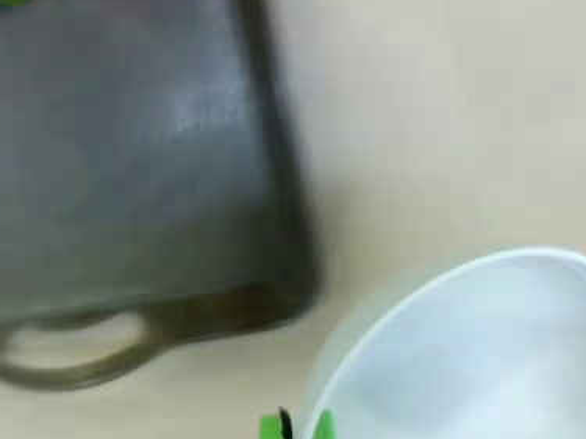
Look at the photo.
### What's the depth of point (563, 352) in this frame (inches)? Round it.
6 inches

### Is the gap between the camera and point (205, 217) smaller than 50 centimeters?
Yes

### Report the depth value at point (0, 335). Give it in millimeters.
269 millimeters

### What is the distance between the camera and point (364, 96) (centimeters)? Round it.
28 centimeters

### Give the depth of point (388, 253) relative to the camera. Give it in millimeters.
302 millimeters

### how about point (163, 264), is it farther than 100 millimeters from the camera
Yes

